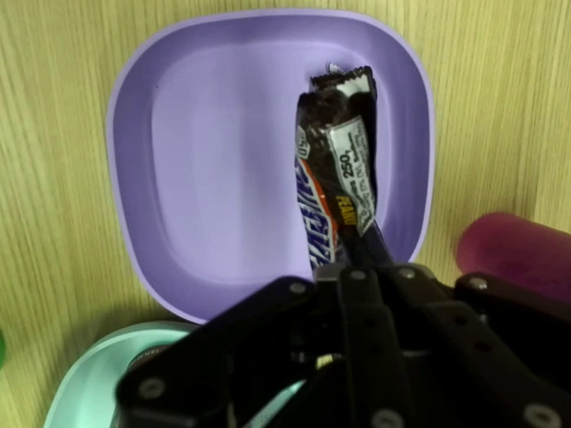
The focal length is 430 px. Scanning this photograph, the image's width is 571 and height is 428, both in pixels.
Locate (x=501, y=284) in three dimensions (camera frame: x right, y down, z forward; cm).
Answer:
(6.0, 2.0, 12.2)

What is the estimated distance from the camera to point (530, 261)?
260 millimetres

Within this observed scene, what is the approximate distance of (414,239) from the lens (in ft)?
0.92

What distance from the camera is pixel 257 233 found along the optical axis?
290mm

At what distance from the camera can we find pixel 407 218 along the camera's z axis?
287 millimetres

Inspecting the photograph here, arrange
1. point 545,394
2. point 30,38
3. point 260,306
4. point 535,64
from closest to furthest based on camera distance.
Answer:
point 545,394, point 260,306, point 30,38, point 535,64

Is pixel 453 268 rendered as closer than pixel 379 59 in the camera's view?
No

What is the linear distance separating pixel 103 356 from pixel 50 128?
6.10 inches

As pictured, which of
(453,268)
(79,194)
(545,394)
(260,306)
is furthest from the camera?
(453,268)

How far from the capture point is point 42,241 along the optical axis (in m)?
0.27

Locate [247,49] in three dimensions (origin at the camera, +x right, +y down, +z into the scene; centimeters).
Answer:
(-2.2, -9.5, 24.8)

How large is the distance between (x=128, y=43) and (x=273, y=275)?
17.1cm

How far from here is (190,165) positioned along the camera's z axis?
0.27 metres

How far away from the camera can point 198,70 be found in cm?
24.7

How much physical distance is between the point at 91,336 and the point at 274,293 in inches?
8.96

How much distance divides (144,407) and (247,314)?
0.04 metres

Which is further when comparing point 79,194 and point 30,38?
point 79,194

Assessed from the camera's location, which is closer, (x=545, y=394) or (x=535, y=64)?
(x=545, y=394)

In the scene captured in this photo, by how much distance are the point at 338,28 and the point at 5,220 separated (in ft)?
0.74

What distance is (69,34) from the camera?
0.761 ft

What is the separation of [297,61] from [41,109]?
0.15m

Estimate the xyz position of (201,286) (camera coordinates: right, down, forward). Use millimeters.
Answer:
(-56, 49, 290)

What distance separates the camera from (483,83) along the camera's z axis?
28.2 centimetres
